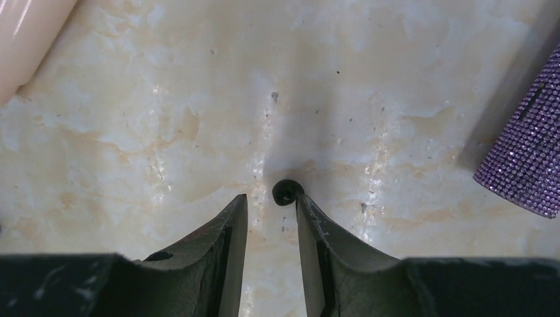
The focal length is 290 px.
1. If I wanted my jaws lined up with the peach plastic tube at (32, 18), how far would I slide sideways?
5.0in to the left
2. How much farther forward along the approach axis is the peach plastic tube at (32, 18) than the fingertips?
2.9in
